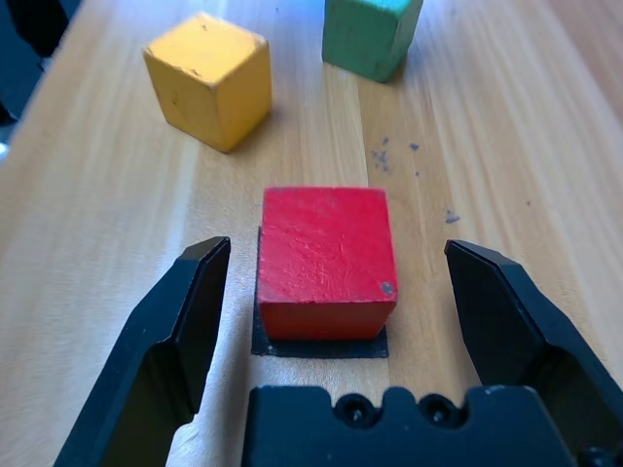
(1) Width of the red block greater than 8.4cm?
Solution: No
